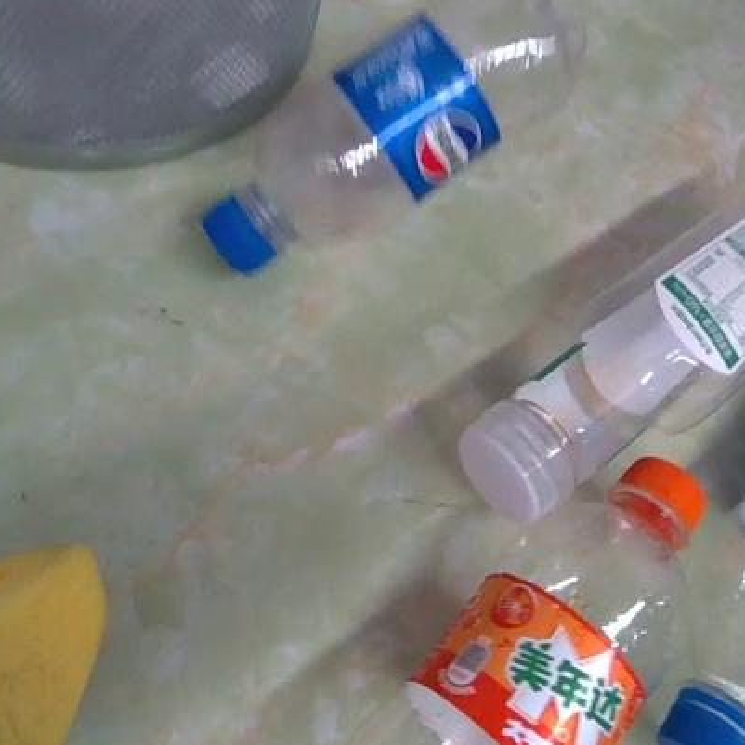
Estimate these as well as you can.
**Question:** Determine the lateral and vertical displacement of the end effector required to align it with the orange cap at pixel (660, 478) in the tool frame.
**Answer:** 6.7 cm right, then 10.1 cm down

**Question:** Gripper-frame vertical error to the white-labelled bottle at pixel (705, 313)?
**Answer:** 5.8 cm down

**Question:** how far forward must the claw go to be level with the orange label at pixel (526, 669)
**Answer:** 5.6 cm

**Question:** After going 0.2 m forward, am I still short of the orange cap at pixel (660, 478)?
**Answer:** no

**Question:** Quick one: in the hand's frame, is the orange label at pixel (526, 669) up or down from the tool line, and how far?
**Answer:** 10.7 cm down

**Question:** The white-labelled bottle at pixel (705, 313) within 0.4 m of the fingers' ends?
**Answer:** yes

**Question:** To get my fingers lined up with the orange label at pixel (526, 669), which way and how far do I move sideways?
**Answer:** 1.7 cm right

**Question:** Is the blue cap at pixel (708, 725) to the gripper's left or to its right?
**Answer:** right

